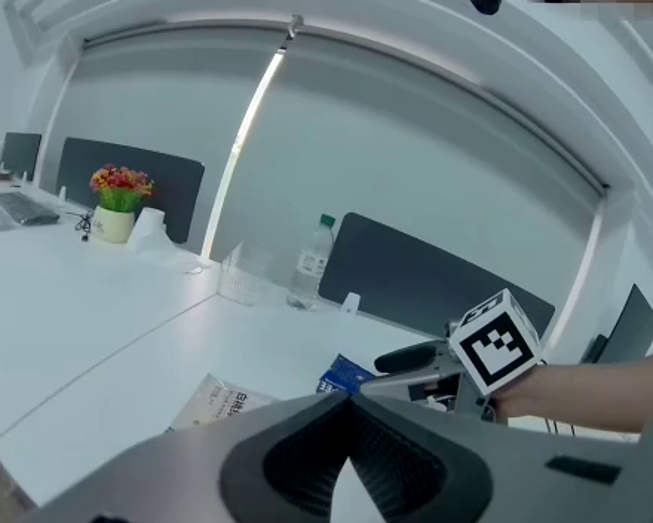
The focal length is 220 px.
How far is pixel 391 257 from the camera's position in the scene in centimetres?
55.5

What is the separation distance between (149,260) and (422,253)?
2.169ft

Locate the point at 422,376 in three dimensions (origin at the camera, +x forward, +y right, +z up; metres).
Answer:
(0.204, 0.100, -0.121)

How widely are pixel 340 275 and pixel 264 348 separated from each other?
0.300 metres

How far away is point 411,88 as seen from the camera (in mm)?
760

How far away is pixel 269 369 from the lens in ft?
0.893

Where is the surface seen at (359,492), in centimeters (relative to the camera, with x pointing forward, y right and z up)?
(13.6, 2.5, -20.2)

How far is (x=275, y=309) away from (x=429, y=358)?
31.7cm

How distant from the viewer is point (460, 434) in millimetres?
52

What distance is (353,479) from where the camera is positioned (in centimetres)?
14.9

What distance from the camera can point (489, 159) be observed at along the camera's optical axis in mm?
761

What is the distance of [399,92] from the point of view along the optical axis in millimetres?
767

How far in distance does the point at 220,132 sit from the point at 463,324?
105.7 centimetres

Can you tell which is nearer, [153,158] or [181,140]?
[153,158]

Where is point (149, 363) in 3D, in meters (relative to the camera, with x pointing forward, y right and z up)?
(0.200, -0.199, -0.107)

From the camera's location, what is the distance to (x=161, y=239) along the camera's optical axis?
0.501 metres

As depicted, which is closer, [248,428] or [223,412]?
[248,428]

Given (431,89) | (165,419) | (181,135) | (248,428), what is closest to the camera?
(248,428)

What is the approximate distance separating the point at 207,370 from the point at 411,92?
3.538 ft

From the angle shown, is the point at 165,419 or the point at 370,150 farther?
the point at 370,150

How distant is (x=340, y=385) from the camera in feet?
0.862

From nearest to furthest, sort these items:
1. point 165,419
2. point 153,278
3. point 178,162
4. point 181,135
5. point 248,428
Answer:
point 248,428, point 165,419, point 153,278, point 178,162, point 181,135

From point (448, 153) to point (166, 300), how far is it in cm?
99.6
